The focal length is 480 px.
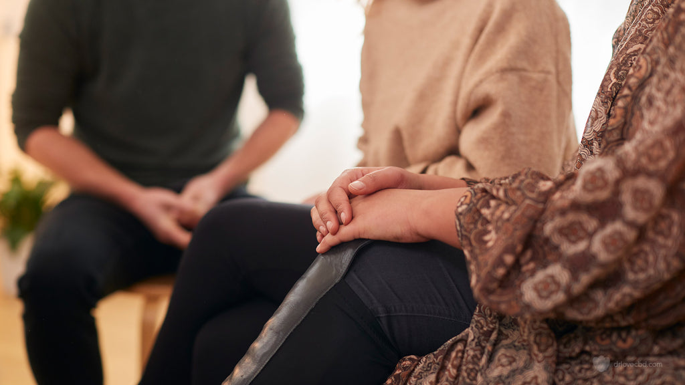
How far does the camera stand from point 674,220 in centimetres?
36

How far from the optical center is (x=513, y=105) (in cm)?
69

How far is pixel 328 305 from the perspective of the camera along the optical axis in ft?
1.68

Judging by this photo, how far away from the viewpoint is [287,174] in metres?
1.56

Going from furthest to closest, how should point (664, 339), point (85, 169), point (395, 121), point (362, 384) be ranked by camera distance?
point (85, 169) > point (395, 121) > point (362, 384) > point (664, 339)

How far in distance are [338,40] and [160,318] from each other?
52.7 inches

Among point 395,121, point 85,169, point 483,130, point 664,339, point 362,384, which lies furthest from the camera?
point 85,169

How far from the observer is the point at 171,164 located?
1.18 meters

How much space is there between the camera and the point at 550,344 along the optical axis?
448mm

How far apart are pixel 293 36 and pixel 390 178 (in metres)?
0.75

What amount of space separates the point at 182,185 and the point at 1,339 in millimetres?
780

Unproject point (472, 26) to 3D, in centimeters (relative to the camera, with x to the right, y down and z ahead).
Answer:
(20, -25, 73)

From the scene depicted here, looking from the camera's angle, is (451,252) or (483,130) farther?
(483,130)

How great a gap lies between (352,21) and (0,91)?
1678 millimetres

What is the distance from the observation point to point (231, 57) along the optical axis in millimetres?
1184

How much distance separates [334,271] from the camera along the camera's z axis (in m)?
0.53

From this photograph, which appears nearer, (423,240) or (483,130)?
(423,240)

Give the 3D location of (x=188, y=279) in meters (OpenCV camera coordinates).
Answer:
(-0.22, 0.12, 0.67)

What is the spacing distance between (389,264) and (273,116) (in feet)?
2.52

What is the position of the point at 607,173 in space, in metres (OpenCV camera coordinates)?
(0.20, -0.01, 0.37)

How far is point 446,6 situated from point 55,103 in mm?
885

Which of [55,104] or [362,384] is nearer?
[362,384]

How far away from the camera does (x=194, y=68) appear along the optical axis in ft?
3.82
